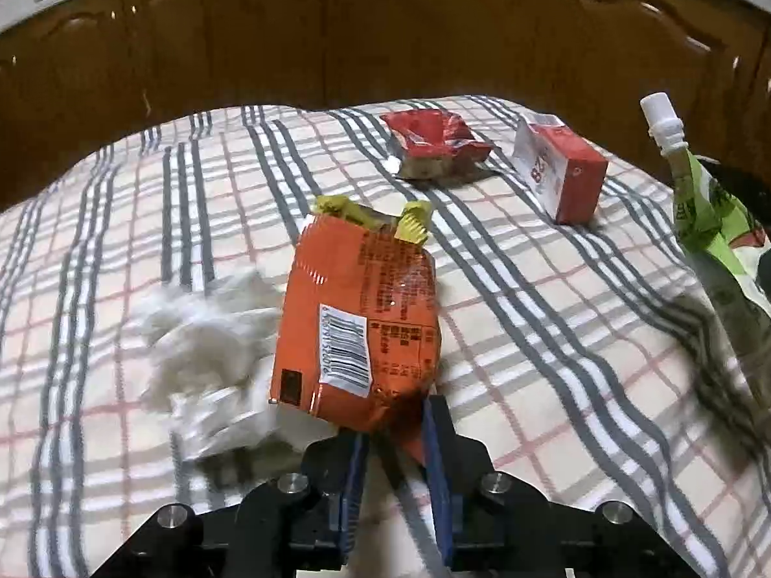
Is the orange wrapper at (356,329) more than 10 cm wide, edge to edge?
No.
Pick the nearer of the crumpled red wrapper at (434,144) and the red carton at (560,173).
Looks like the red carton.
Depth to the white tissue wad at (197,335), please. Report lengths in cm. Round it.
12 cm, roughly.
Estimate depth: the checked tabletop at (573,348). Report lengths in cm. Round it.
17 cm from the camera.
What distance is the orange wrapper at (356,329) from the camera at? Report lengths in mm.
About 110 mm.
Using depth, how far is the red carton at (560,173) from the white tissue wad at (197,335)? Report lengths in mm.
~220 mm
